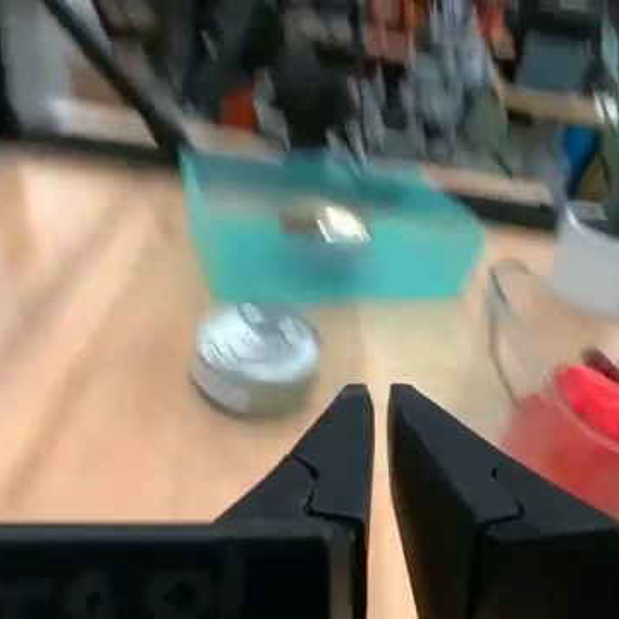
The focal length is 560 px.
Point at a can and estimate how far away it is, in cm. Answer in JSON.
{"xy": [257, 358], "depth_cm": 35.1}
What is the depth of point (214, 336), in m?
0.36
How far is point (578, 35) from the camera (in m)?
1.98
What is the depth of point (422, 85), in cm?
211.2
